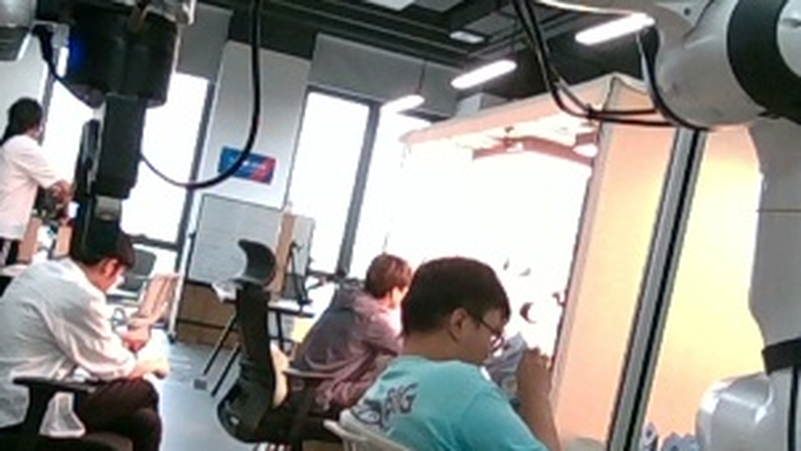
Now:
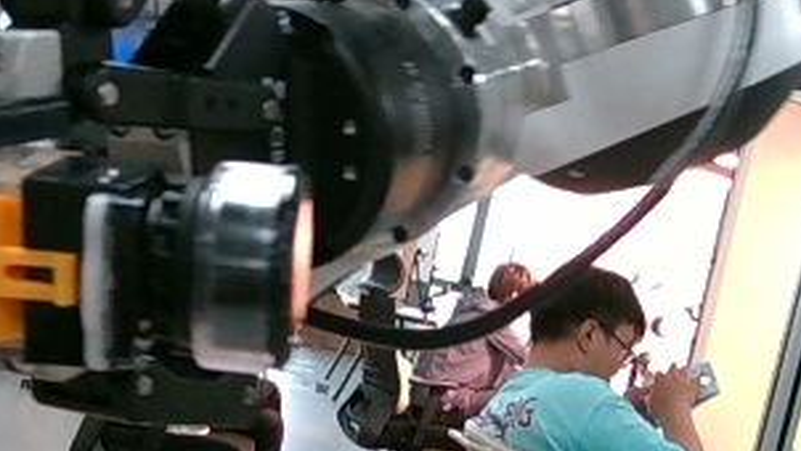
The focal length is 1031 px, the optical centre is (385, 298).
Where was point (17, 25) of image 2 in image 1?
moved
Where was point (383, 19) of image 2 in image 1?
moved
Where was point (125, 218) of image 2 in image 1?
moved
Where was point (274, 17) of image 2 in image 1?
moved
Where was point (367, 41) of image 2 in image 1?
moved
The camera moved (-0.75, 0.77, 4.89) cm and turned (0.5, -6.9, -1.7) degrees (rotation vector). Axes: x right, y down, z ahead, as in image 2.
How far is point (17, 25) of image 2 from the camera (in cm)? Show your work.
In image 1: it moved, so can't triangulate
Depth by eye ≈ 24.1 cm
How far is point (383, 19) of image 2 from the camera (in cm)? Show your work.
In image 1: it moved, so can't triangulate
Depth by eye ≈ 29.3 cm
